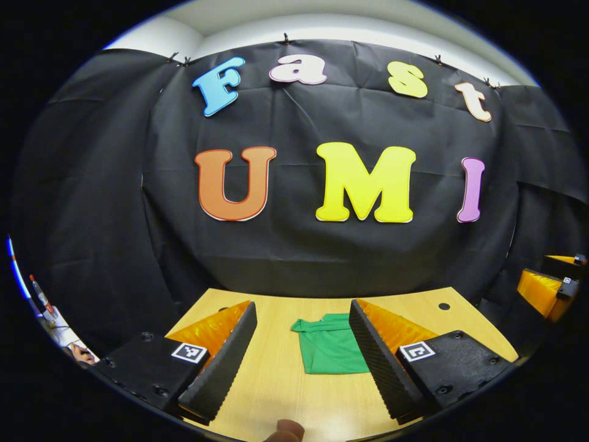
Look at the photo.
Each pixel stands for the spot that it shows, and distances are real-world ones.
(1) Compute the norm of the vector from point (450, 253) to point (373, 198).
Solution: 0.444 meters.
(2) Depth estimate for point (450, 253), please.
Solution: 0.607 meters.
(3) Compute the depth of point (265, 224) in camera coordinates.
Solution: 0.629 meters.
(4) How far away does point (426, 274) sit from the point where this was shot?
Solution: 0.622 meters.
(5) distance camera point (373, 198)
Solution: 0.597 meters.
